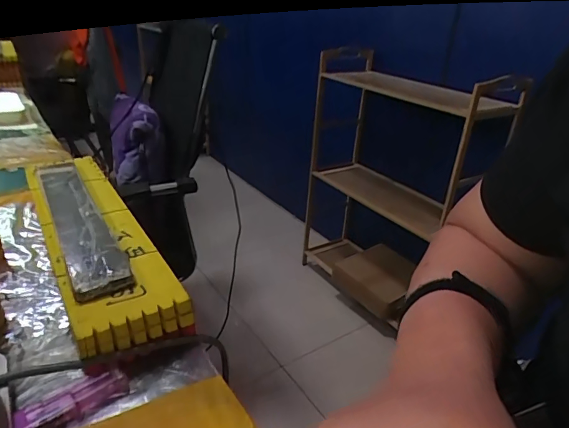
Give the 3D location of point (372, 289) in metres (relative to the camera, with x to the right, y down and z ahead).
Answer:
(0.326, 0.279, 1.549)

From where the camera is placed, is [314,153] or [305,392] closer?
[305,392]

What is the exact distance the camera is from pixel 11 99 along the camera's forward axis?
99.2 cm

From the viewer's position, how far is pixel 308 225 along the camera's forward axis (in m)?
1.867

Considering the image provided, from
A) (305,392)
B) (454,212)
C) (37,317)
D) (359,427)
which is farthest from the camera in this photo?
(305,392)

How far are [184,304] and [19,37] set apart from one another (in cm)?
270.0

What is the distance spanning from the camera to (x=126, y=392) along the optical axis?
0.940ft

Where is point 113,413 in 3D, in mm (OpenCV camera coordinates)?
(-110, 129, 271)

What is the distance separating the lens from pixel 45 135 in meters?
0.825

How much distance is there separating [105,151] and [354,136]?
5.800 ft

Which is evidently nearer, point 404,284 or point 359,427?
point 359,427

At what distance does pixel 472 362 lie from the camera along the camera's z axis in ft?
0.646

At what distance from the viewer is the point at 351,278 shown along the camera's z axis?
5.191 ft

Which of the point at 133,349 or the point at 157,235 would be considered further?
the point at 157,235

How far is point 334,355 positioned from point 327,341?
54 millimetres

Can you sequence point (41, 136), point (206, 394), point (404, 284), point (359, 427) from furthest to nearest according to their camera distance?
point (404, 284), point (41, 136), point (206, 394), point (359, 427)

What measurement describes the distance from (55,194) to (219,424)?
326 mm

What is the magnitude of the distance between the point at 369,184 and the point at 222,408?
139.5 cm

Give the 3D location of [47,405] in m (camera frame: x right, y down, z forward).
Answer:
(-0.149, 0.120, 0.264)

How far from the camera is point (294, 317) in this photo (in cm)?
189.9

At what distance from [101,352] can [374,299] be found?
4.380 feet

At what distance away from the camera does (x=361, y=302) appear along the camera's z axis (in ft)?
5.032

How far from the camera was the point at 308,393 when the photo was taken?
1368 mm
